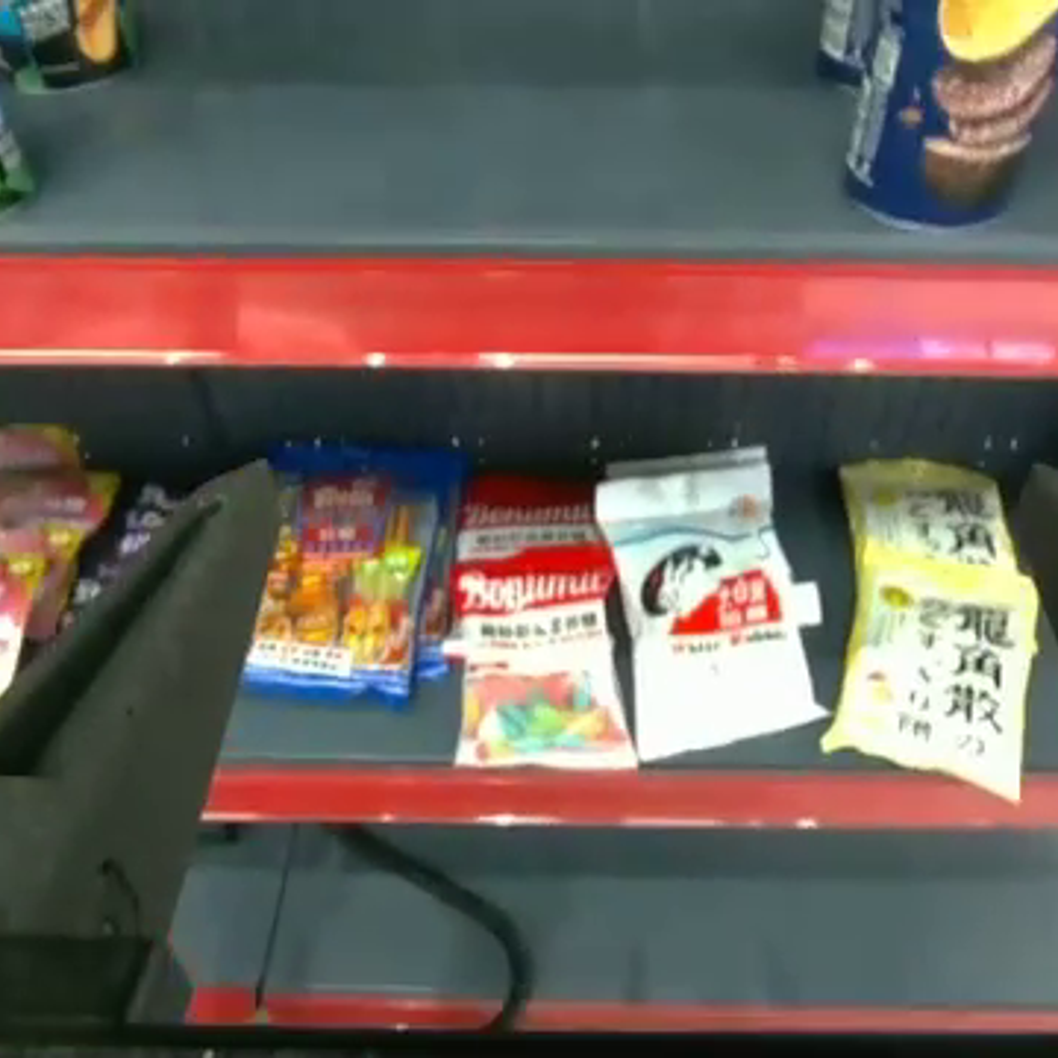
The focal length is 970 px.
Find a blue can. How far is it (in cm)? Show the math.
Position in the image: (962, 54)
Opposite edges: (863, 88), (1036, 122)
Apparent span = √((1036 - 863)² + (122 - 88)²) = 176 px
True span ≈ 6.1 cm
Depth = focal length × true span / apparent span = 970 × 6.1 / 176 = 33.6 cm
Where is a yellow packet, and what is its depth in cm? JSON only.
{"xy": [921, 504], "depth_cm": 81.3}
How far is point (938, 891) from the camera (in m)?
1.019
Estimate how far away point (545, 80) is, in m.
0.461
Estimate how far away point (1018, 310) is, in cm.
36.1
